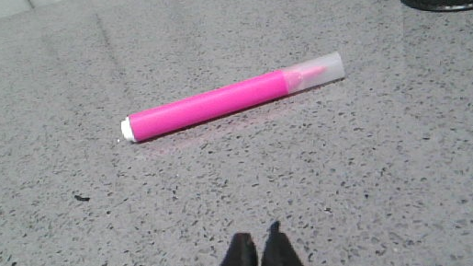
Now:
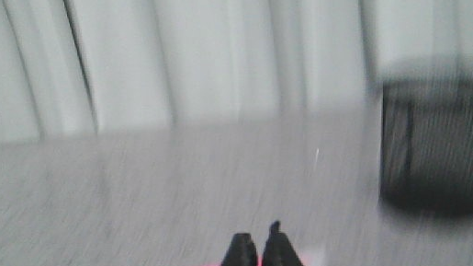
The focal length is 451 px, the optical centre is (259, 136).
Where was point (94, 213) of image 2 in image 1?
[96, 62]
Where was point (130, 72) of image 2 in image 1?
out of view
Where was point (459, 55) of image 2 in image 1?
out of view
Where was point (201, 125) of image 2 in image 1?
out of view
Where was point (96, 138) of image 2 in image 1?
out of view
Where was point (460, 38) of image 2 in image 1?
out of view
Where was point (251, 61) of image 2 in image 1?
out of view
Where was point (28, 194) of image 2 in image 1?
[27, 58]
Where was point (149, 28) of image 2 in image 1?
out of view
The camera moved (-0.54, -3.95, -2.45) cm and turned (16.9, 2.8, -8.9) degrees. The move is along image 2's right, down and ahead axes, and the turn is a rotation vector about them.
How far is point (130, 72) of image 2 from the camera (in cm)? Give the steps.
In image 1: out of view, so can't triangulate
Depth by eye ≈ 63.0 cm
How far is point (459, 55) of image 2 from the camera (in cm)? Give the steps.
In image 1: out of view, so can't triangulate
Depth by eye ≈ 73.2 cm
